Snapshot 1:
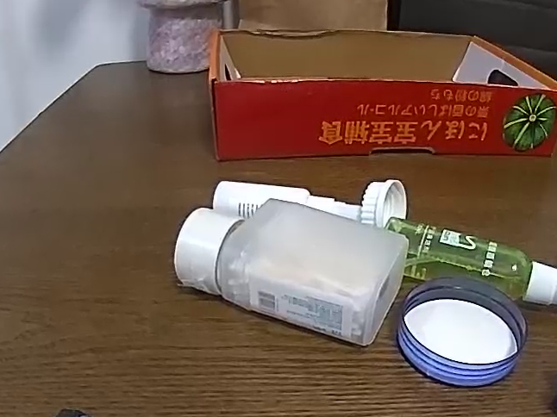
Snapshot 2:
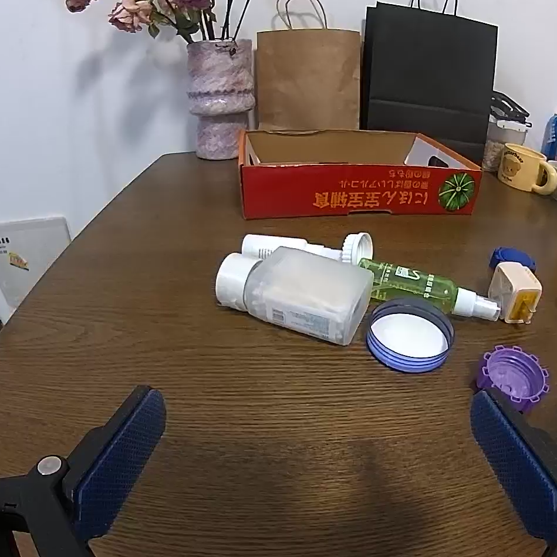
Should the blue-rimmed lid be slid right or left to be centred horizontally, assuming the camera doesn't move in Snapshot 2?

left

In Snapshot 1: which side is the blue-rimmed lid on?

right

